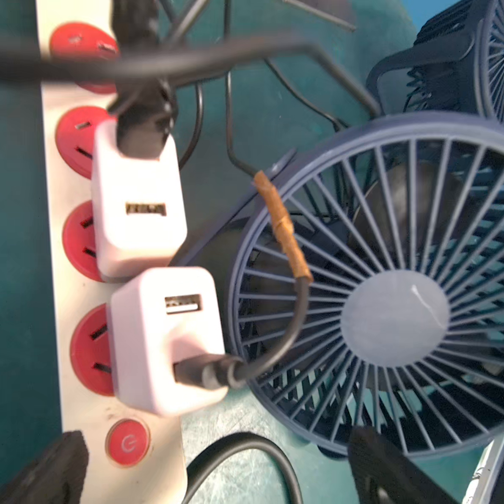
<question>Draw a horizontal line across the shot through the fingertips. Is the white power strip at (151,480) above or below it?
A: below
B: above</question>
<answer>A: below</answer>
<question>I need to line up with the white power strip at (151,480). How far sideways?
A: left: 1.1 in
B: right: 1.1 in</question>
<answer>A: left: 1.1 in</answer>
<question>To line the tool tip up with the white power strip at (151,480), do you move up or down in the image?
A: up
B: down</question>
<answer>B: down</answer>
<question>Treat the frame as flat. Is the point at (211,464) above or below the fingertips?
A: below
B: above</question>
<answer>A: below</answer>
